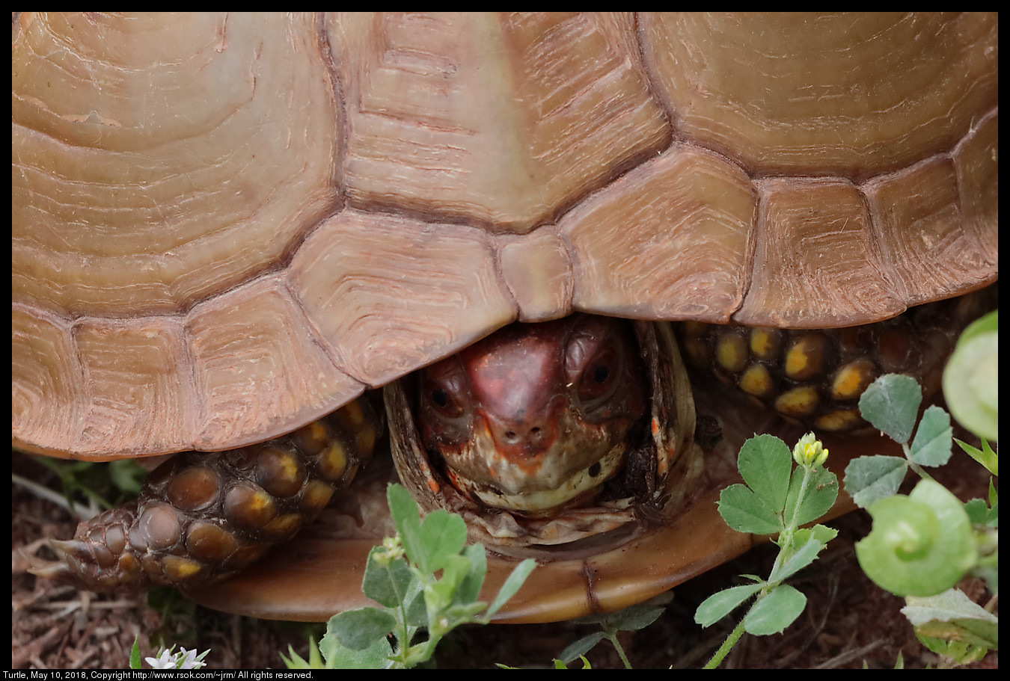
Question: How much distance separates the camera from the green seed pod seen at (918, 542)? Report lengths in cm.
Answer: Around 12.0 centimeters.

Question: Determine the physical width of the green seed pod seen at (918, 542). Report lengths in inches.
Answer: Around 0.4 inches.

